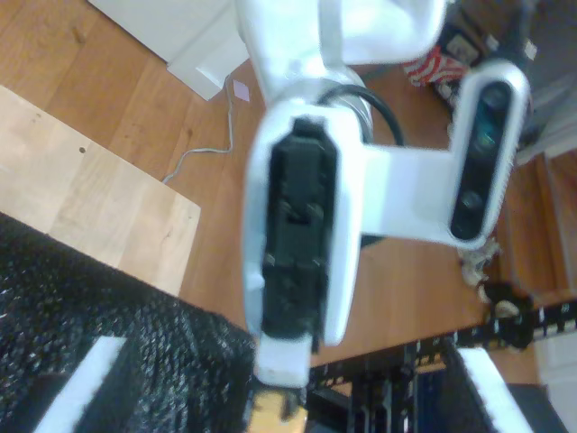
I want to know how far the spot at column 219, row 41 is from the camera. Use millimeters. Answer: 1880 millimeters
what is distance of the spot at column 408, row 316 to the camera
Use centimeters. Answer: 236.7 centimeters
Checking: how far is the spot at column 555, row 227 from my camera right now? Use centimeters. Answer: 310.1 centimeters
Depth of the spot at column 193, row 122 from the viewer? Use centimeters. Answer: 196.6 centimeters
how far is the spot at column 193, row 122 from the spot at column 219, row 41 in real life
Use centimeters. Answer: 29.2 centimeters
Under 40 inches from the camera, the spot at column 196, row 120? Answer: no
